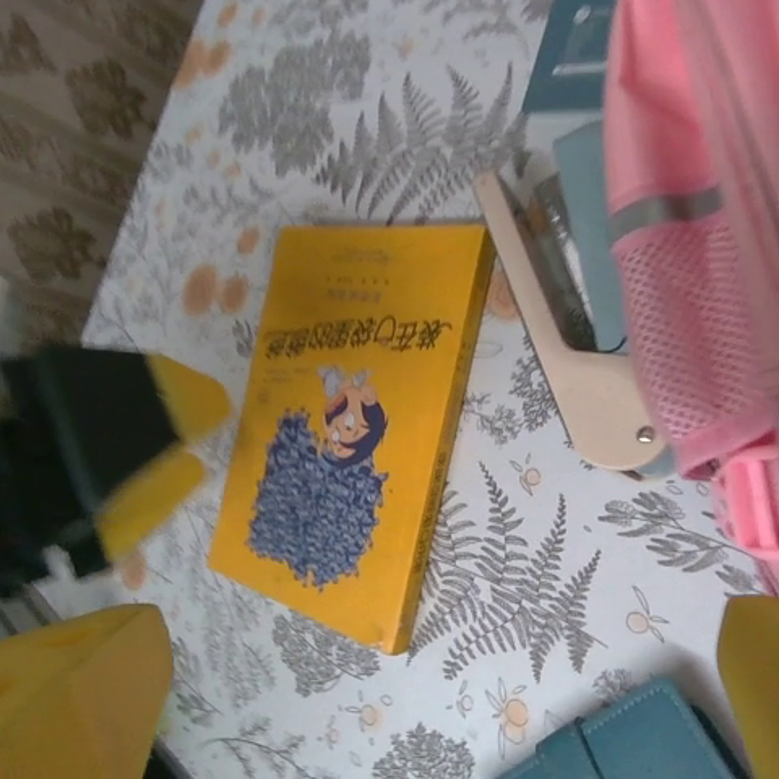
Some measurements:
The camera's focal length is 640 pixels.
<question>When laying out callouts, which side of the blue book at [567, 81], right or left, is nearer the gripper?</question>
<answer>Left.</answer>
<question>Drag the blue book horizontally toward the nearest side edge of the frame. Which of its sides is at the back, right or left?</question>
<answer>Left.</answer>
<question>Should a planner that only sees the right half of the picture be able to grasp the teal notebook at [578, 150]?</question>
<answer>Yes.</answer>
